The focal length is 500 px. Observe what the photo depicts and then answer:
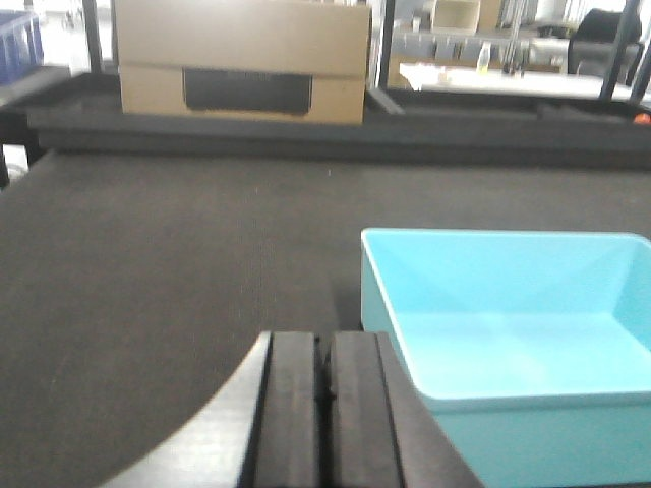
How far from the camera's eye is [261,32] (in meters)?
0.897

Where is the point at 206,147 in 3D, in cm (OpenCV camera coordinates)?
(-19.2, -13.3, 90.6)

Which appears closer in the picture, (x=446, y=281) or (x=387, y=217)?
(x=446, y=281)

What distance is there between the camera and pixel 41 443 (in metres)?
0.366

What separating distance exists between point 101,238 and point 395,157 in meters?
0.594

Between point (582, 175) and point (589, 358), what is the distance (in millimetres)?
633

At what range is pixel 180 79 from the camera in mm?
871

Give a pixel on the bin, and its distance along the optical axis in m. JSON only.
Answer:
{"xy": [510, 326], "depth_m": 0.546}

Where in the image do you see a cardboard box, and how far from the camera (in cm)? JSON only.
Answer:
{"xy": [241, 58], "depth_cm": 89.6}

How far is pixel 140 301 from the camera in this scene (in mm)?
528

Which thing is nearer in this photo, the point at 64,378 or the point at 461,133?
the point at 64,378

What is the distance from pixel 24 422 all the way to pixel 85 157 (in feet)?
1.885

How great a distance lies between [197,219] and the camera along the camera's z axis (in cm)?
71.0

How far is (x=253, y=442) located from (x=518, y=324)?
1.744 ft

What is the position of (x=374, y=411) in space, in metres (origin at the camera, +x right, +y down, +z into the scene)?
(0.010, 0.032, 0.086)

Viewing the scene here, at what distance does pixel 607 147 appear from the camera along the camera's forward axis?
109.9 cm

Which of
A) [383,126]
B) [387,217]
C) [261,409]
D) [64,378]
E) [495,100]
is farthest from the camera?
[495,100]

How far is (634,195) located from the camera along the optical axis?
0.957 m

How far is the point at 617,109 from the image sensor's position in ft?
6.455
